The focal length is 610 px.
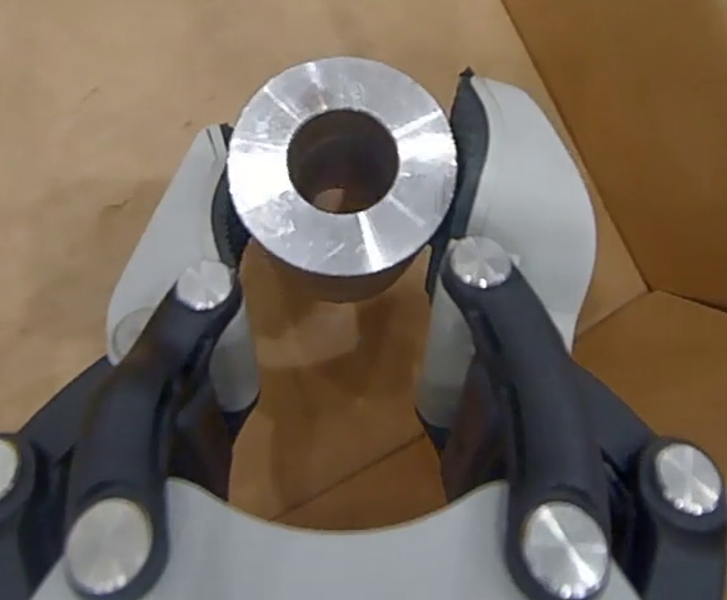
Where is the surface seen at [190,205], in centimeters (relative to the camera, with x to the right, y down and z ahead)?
(-3.0, -1.5, 10.3)

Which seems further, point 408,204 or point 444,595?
point 408,204

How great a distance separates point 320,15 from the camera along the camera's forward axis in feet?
0.482

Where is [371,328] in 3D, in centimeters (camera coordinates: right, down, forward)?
(0.1, 0.7, 16.4)

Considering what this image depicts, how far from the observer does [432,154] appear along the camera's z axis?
0.341 feet

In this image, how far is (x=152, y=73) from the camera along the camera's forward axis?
14.5cm

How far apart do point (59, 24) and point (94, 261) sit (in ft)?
0.197

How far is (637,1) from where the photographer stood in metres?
0.112

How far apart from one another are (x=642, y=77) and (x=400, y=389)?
96mm

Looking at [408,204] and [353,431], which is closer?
[408,204]

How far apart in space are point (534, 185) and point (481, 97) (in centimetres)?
2.0

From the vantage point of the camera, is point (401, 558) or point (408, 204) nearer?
point (401, 558)

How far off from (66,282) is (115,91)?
4.8 cm

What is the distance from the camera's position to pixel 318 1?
0.146 meters

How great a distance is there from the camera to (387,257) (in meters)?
0.103

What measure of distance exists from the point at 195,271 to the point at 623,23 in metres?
0.100

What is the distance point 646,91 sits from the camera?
12.5 cm

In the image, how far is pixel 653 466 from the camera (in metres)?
0.076

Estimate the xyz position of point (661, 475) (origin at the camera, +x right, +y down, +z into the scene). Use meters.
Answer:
(0.033, 0.020, 0.075)

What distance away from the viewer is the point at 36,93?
0.143 m

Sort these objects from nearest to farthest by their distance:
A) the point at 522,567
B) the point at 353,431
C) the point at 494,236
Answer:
the point at 522,567
the point at 494,236
the point at 353,431

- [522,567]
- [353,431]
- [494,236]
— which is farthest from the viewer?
[353,431]

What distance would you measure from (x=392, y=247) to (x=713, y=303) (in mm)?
91
